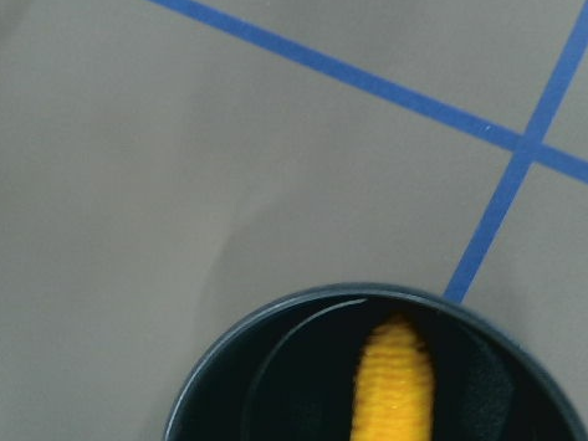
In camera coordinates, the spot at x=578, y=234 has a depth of 0.286 m.
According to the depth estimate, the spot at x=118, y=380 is 0.338 m from the camera.
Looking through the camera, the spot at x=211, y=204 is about 0.331 m away.
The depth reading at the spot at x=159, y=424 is 0.331 m.
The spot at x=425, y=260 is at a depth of 0.302 m.
